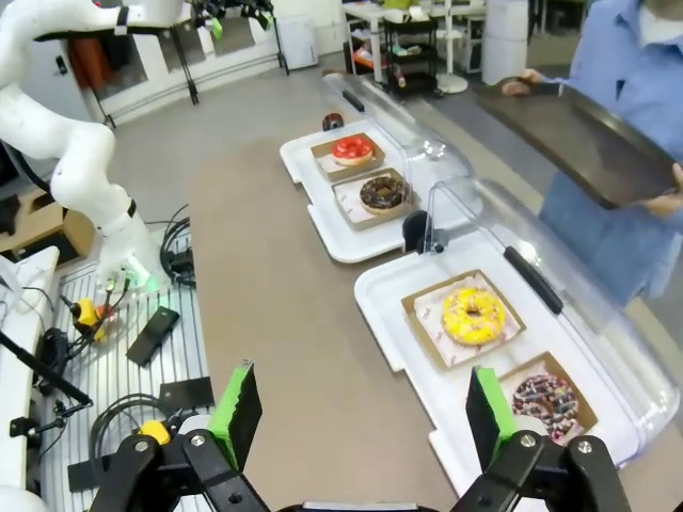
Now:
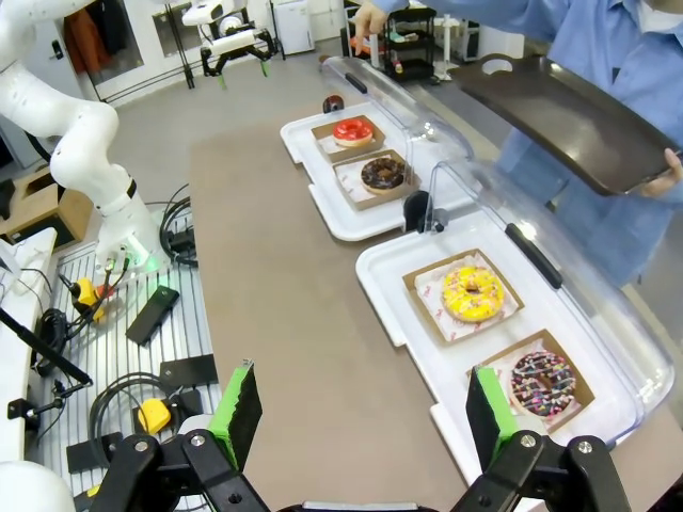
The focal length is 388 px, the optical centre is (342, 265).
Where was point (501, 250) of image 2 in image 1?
[501, 271]
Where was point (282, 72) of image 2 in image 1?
[285, 86]
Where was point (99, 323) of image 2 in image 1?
[100, 343]
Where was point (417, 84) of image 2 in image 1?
[421, 98]
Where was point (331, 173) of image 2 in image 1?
[330, 193]
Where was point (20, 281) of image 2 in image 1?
[22, 299]
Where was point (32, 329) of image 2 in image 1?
[33, 348]
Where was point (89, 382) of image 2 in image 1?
[89, 403]
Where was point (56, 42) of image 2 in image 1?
[59, 57]
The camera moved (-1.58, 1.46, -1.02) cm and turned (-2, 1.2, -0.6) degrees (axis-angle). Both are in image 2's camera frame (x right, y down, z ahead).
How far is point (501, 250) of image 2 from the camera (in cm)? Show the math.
In image 1: (501, 271)
Lens distortion: too large to triangulate
Depth ≈ 62.2 cm
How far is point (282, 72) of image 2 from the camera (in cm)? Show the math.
In image 1: (285, 86)
Lens distortion: too large to triangulate
Depth ≈ 328.2 cm
